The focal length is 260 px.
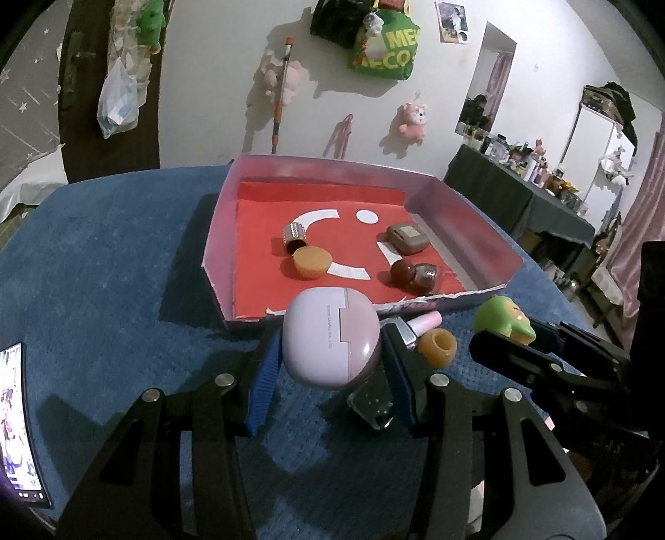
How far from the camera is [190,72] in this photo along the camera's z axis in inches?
35.32

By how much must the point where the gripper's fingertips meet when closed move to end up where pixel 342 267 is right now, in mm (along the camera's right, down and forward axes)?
(13, -33, 142)

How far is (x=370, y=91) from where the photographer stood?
1.14 metres

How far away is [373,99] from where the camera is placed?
3.855ft

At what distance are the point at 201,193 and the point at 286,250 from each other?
18.2cm

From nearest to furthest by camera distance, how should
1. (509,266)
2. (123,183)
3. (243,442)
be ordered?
(243,442) → (509,266) → (123,183)

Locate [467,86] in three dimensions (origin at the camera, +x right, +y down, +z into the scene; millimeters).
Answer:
(849, -1100, 1121)

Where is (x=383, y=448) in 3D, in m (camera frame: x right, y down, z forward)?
(0.037, 0.124, 0.139)

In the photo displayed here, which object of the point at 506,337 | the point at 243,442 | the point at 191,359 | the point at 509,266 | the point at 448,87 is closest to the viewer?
the point at 506,337

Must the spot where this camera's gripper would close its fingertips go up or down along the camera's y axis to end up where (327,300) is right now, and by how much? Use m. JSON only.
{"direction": "up", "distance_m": 0.019}

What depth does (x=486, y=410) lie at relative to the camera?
61mm

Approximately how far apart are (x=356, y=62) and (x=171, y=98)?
0.98 meters

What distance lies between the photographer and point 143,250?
22.8cm

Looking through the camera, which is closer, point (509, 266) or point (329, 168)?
point (509, 266)

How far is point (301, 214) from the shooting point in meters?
0.34

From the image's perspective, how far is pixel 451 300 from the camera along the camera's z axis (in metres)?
0.22

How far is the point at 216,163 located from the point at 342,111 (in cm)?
77.0

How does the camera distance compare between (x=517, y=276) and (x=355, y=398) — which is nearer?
(x=355, y=398)

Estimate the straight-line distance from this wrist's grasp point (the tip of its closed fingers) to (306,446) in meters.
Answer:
0.08

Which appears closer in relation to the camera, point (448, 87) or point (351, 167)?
point (351, 167)

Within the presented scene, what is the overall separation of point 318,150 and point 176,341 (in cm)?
137.9

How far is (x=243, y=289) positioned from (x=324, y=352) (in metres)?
0.14

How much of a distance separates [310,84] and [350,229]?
1.17 m

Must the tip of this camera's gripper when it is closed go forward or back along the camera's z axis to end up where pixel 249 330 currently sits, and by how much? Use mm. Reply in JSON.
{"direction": "forward", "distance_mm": 60}

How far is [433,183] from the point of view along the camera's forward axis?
39.0 centimetres

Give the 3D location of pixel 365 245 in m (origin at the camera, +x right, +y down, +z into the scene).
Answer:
(0.044, -0.024, 0.313)

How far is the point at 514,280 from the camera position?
32.9 centimetres
